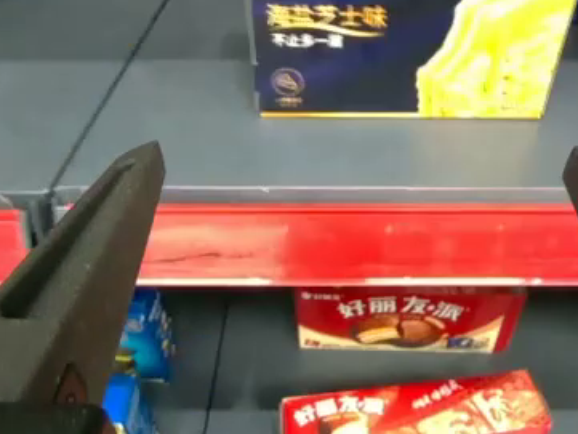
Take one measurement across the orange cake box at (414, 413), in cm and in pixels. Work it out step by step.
Physical size: about 25.0 cm
Opposite edges: (280, 413), (548, 413)
Size in the image = 548 - 280 = 268 px
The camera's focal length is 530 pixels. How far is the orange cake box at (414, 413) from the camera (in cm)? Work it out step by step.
Distance = focal length * physical size / size in the image = 530 * 25.0 / 268 = 49.4 cm
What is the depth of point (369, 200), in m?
0.256
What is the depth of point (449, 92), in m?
0.287
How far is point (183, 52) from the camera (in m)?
0.360
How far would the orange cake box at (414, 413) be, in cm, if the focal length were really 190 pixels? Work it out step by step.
Distance = focal length * physical size / size in the image = 190 * 25.0 / 268 = 17.7 cm
